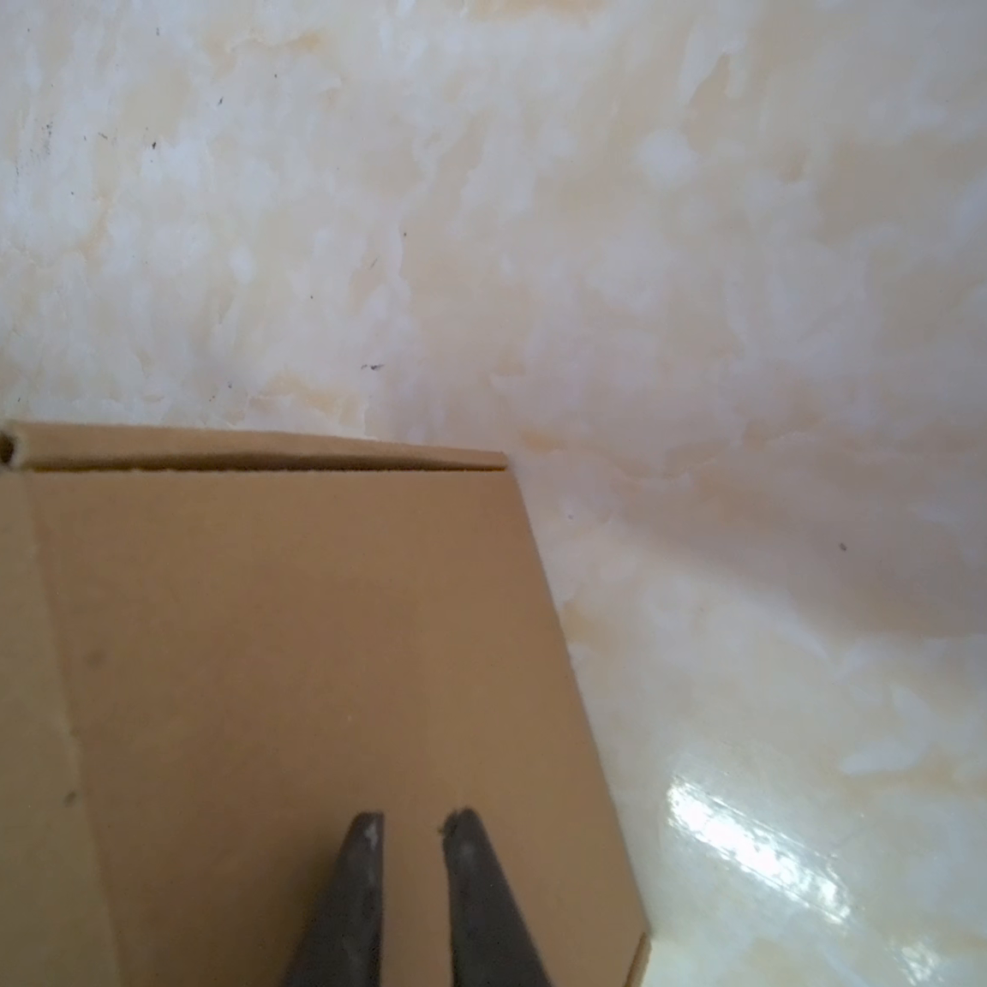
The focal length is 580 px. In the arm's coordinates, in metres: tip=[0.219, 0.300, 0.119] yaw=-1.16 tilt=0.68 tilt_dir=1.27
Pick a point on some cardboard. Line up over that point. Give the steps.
Cardboard: at (13, 704)
Where the gripper would land: (572, 676)
Gap right in the image ≈ -0.023 m
Gap up in the image ≈ 0.032 m, ignoring height (the point only appears below the landing spot because of the viewpoint)
Image right, in the arm's axes = (cos(yaw), sin(yaw)) = (cos(-1.16), sin(-1.16)) = (0.399, -0.917)
Image up, in the arm's axes = (-sin(yaw), cos(yaw)) = (0.917, 0.399)
Move = gap right × image right + gap up × image up = -0.023 × (0.399, -0.917) + 0.032 × (0.917, 0.399) = (0.020, 0.034) m
Goal = tip + move = (0.219, 0.300) + (0.020, 0.034) = (0.239, 0.334) m
Length of the move = √(0.020² + 0.034²) = 0.039 m
Lined up before the move (within 0.02 m)? 0.039 ≥ 0.02, so no
